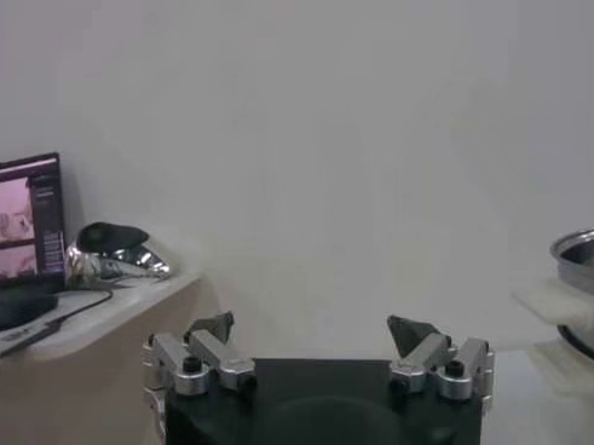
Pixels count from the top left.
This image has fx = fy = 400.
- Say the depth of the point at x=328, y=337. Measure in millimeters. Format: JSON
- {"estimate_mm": 718}
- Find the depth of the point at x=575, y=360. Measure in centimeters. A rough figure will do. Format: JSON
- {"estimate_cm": 33}
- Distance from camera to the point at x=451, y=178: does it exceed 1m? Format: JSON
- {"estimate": false}
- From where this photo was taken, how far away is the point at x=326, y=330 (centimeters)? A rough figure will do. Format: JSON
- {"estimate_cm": 72}
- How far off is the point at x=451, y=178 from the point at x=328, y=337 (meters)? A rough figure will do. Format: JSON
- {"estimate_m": 0.35}
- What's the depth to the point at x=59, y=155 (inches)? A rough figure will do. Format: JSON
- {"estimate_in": 31}
